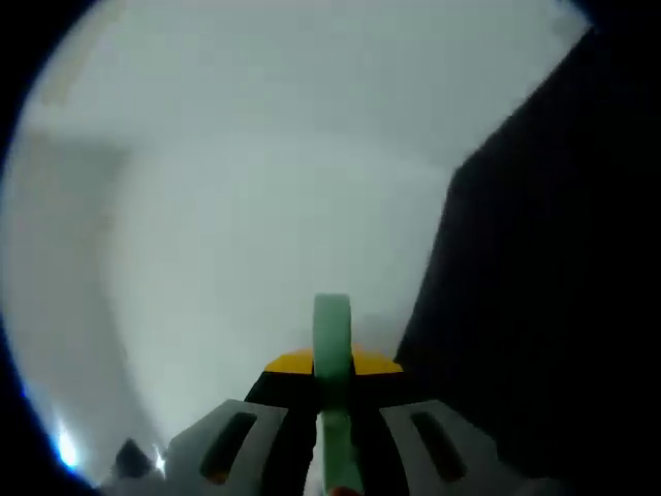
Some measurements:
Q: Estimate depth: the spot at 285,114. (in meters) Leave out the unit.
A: 0.357
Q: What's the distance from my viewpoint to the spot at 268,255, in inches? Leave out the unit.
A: 20.9
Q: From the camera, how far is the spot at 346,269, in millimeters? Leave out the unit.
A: 493
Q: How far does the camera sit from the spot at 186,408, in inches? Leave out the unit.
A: 28.4
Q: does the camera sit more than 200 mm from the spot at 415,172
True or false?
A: True
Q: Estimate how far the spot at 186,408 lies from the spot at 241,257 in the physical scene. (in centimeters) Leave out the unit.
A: 98.0
